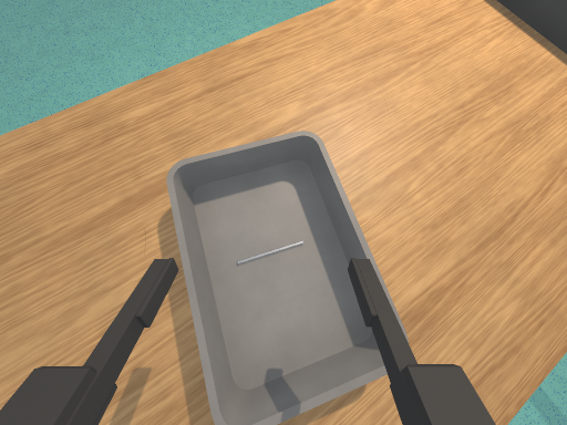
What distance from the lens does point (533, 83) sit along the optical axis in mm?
307

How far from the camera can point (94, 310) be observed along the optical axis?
189mm

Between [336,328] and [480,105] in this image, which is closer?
[336,328]

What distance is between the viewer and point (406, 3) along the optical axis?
34.3 centimetres

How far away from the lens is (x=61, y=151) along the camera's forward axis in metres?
0.232

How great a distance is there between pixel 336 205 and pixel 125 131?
0.860ft

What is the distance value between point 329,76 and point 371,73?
0.063 m

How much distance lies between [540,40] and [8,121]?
1773 mm

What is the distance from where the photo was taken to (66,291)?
192 millimetres

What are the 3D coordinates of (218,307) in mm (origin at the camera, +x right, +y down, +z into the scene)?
(-62, 90, 194)

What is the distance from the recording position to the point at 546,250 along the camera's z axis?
23.3cm

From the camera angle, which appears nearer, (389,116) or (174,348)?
(174,348)

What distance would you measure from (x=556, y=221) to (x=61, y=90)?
169.1 cm

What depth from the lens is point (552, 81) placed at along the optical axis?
1.020 ft

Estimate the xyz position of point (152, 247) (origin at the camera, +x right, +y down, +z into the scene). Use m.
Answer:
(-0.135, 0.036, 0.208)

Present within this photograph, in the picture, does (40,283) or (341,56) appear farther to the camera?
(341,56)

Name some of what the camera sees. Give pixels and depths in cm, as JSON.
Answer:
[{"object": "tray", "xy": [279, 301], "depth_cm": 19.8}]

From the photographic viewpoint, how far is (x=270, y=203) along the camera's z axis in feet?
0.741
